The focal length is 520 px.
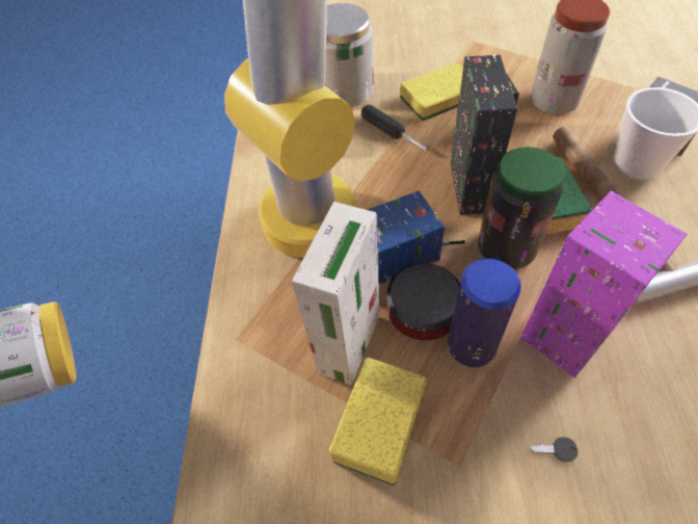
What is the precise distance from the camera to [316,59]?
46.8 centimetres

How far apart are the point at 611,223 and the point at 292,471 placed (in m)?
0.37

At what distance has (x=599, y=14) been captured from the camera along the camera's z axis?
25.76 inches

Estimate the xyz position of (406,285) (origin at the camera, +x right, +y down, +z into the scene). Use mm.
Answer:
(65, 26, 574)

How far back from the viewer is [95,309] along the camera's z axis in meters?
1.52

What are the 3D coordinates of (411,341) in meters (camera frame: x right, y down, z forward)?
(0.070, 0.088, 0.573)

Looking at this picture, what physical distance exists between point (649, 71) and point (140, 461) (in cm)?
133.6

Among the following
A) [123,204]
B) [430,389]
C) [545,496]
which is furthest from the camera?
[123,204]

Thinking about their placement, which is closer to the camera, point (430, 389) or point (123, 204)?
point (430, 389)

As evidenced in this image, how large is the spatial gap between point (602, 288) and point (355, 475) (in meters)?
0.28

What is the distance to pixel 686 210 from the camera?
2.140ft

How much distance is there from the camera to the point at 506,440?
1.660 feet

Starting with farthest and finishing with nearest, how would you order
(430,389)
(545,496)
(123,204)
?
(123,204) > (430,389) > (545,496)

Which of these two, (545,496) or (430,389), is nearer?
(545,496)

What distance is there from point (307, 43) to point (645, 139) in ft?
1.45

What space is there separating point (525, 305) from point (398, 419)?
21.2 cm

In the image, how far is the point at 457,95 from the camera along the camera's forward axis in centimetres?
77.0

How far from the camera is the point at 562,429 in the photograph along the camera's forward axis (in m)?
0.51

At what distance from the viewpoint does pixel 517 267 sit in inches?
23.97

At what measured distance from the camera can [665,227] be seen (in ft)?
1.36

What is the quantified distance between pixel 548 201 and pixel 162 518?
3.666 feet

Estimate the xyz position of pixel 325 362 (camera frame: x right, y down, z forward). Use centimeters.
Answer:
(-2.3, 10.1, 52.2)
